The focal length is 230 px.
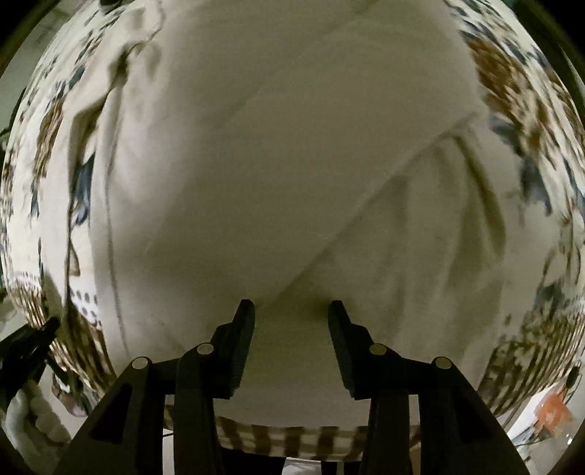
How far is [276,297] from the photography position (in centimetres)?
11.5

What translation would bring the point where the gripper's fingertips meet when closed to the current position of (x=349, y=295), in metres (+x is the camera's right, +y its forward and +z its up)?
(0.029, -0.018, 0.011)

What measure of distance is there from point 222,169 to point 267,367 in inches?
4.55

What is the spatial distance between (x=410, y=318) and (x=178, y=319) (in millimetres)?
139

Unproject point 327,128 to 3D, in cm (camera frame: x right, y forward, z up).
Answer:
(1.8, 10.0, 5.9)

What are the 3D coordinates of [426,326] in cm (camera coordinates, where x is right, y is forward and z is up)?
(8.0, 11.0, -4.7)

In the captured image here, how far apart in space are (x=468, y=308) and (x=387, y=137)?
0.114 m

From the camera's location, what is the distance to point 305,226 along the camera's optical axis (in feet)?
0.354

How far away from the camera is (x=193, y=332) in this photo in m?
0.124

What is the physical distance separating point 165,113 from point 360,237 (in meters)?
0.137

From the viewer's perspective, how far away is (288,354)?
0.390 ft

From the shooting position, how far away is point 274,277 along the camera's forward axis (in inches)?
4.46

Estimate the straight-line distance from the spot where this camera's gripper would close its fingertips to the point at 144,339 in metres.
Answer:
0.115

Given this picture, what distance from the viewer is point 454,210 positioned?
9.8 centimetres

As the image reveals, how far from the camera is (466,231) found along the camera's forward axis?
0.099 metres

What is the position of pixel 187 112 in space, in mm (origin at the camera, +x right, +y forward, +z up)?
(-61, 105, 79)

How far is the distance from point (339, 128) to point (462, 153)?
0.074m

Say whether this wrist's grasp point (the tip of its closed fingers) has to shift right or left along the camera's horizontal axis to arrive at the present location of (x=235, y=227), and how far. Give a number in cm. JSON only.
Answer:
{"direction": "left", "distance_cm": 2.9}

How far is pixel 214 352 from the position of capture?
0.231ft

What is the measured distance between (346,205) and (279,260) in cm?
4.2

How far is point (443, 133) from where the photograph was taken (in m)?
0.092

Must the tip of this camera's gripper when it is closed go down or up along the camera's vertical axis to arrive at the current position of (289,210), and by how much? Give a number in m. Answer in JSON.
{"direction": "up", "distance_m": 0.054}
